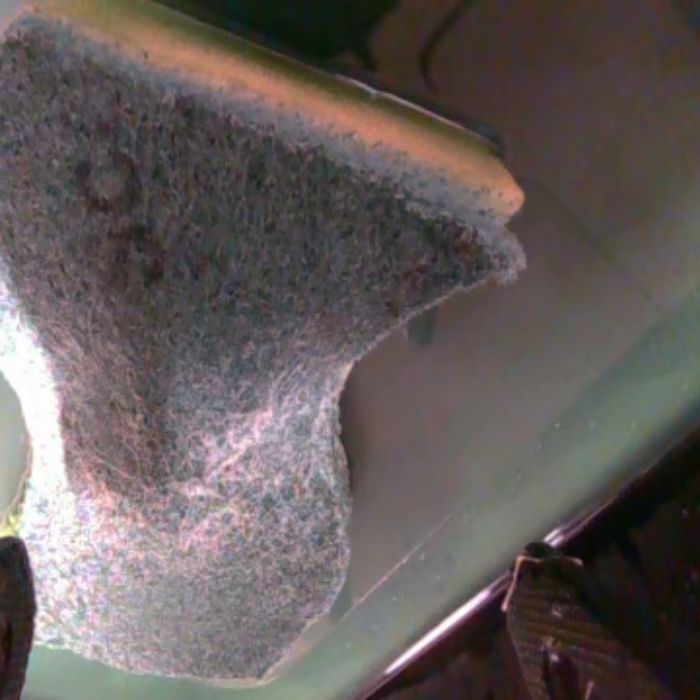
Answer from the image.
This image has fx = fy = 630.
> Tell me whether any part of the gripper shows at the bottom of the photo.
Yes, dark gripper fingers show at the bottom left and bottom right.
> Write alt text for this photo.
A close-up wrist-camera view of a rough, grey, sponge-like object with an orange-yellow edge, on a pale surface between dark gripper fingers.
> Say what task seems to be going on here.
A gripper seems to be reaching for or handling a rough grey object with an orange-yellow edge.
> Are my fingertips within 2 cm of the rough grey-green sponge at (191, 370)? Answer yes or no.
No.
